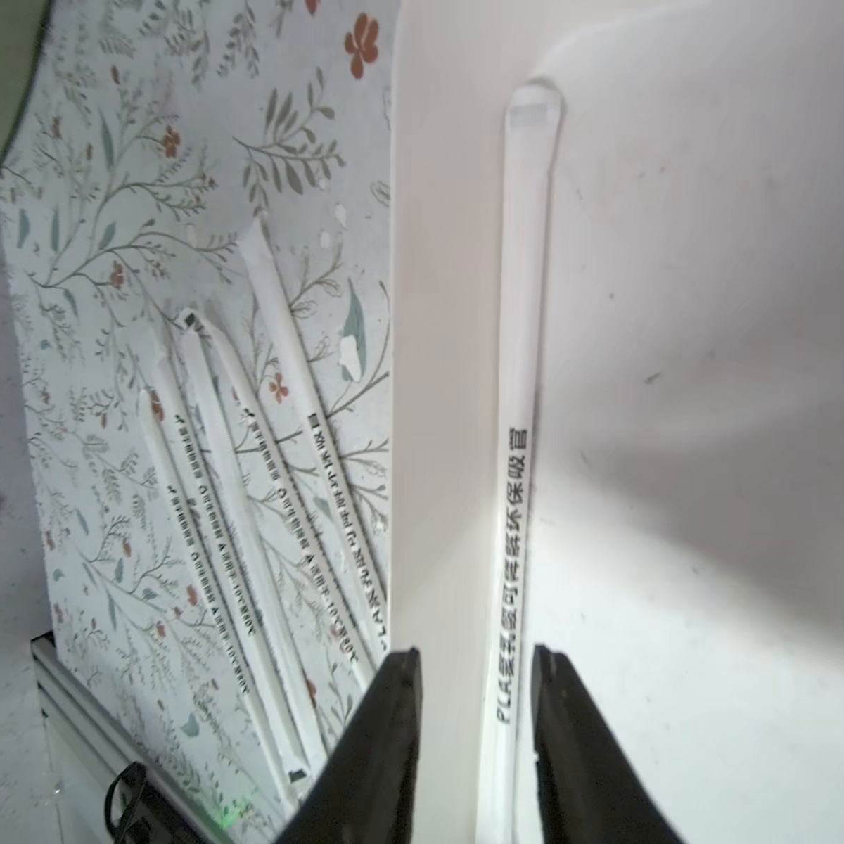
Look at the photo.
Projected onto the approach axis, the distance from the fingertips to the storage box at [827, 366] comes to 33 mm.
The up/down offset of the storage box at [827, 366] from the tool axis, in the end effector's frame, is 51 mm up.
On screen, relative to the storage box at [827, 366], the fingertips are lower.
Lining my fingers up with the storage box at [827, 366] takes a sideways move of 75 mm right.
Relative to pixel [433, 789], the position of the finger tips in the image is higher.
